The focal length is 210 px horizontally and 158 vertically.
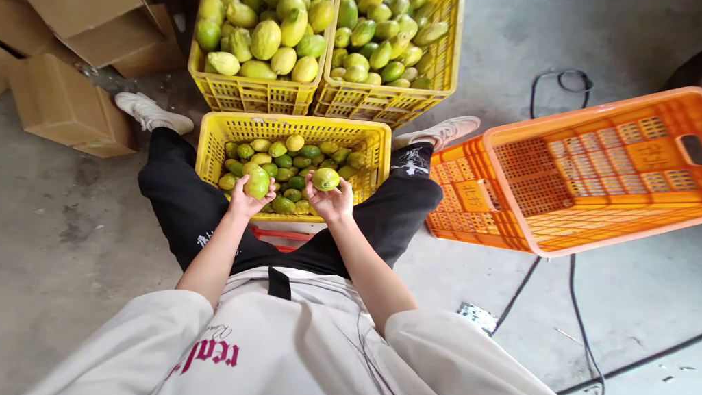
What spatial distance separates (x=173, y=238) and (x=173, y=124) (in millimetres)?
529

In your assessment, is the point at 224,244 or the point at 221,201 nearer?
the point at 224,244

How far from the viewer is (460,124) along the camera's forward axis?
0.878 metres

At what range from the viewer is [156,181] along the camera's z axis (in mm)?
351

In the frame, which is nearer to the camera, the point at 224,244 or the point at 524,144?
the point at 224,244

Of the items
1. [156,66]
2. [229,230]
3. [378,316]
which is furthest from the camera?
[156,66]

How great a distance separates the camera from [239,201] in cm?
38.2

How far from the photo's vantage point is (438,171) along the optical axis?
79.0cm

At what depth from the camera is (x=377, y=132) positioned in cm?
63.9

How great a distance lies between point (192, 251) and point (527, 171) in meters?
1.251

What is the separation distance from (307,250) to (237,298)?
19.7cm

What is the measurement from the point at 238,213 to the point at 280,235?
11.80 inches

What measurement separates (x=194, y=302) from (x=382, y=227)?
1.196ft

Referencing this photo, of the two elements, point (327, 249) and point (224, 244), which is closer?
point (224, 244)

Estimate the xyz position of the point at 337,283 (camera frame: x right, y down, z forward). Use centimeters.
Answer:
(-2.3, 18.4, 35.2)

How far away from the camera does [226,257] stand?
1.026 feet

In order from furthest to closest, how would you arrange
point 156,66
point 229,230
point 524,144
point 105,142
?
1. point 524,144
2. point 156,66
3. point 105,142
4. point 229,230

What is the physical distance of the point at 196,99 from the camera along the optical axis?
677 millimetres

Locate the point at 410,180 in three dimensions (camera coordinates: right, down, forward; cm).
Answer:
(12.7, -5.3, 58.2)

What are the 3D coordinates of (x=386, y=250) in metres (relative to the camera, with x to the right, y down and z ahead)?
(0.061, 0.134, 0.448)

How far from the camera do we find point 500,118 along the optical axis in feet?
3.645

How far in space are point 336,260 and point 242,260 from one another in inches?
6.71

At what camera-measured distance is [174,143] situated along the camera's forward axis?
486 mm
